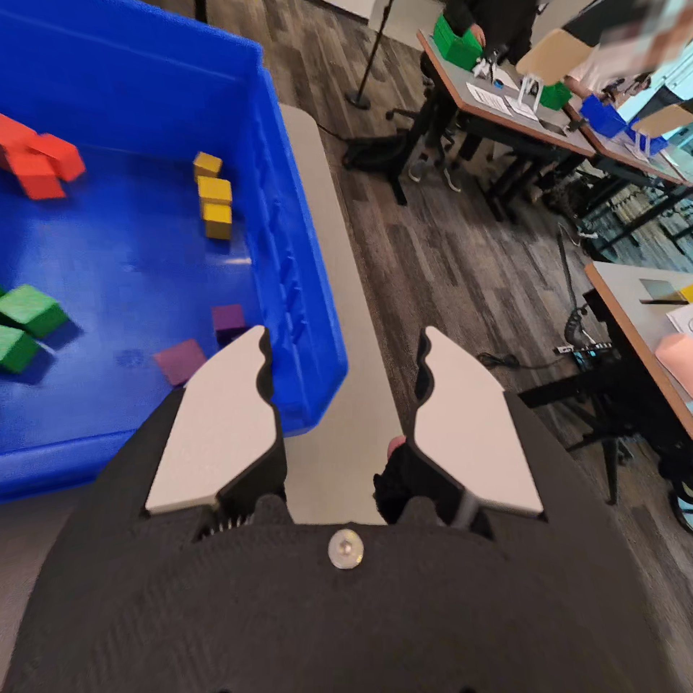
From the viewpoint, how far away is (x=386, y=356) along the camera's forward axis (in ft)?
4.909

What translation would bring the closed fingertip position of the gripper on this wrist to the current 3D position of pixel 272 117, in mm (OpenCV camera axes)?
(-51, -152, 59)

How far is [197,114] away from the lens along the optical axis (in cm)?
25.4

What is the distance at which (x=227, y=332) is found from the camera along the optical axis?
0.207 meters

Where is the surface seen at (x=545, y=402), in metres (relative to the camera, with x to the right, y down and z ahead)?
(0.852, 0.240, 1.243)

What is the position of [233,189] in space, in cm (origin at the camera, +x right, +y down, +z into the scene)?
(-11.2, -15.6, 28.9)

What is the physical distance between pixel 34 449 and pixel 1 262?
0.155 m

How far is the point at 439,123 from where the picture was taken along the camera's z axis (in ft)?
6.069

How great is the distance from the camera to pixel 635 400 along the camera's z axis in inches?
40.12

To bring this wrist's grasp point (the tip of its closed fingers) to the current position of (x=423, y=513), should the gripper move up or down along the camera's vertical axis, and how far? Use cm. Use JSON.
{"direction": "down", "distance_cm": 4.1}

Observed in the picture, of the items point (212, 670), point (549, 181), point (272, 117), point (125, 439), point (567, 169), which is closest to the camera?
point (212, 670)

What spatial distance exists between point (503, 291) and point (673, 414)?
1.385 metres

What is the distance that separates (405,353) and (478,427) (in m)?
1.496

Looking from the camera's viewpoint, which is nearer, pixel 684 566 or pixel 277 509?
pixel 277 509

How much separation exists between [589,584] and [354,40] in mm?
4540

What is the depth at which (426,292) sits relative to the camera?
1813 mm

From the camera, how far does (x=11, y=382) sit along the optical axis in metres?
0.168

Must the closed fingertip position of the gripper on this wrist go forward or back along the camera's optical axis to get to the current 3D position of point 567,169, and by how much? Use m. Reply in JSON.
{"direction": "forward", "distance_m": 2.422}

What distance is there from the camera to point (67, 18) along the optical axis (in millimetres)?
194

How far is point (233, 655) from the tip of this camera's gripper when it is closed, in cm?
11.7

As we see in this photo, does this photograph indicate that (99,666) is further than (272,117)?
No

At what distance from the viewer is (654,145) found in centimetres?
227.6

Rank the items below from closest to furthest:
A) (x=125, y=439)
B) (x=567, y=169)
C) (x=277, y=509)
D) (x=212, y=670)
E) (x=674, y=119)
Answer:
(x=212, y=670) → (x=277, y=509) → (x=125, y=439) → (x=674, y=119) → (x=567, y=169)

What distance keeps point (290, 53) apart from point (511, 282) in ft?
8.824

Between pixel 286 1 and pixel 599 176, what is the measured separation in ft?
12.752

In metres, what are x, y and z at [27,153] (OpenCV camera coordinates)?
(-0.236, -0.143, 0.215)

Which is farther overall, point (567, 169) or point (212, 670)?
point (567, 169)
